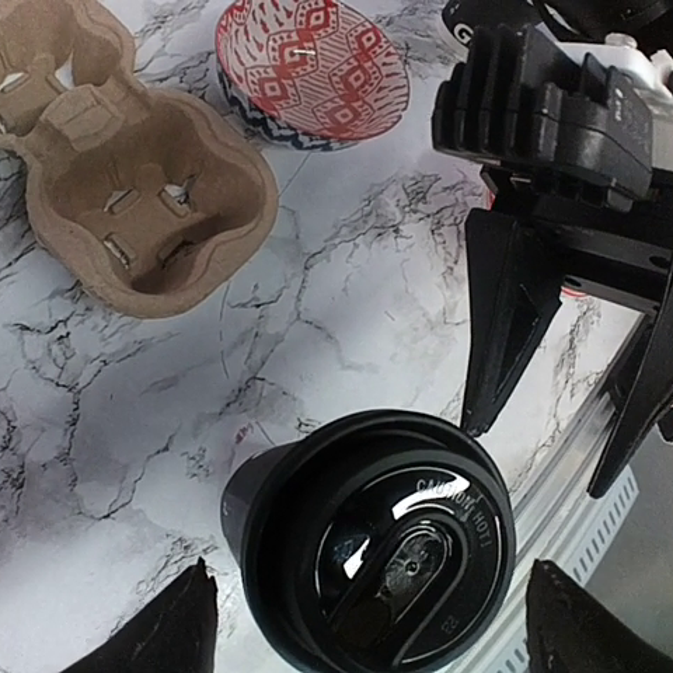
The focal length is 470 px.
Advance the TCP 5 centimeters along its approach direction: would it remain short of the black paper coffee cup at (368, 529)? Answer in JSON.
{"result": false}
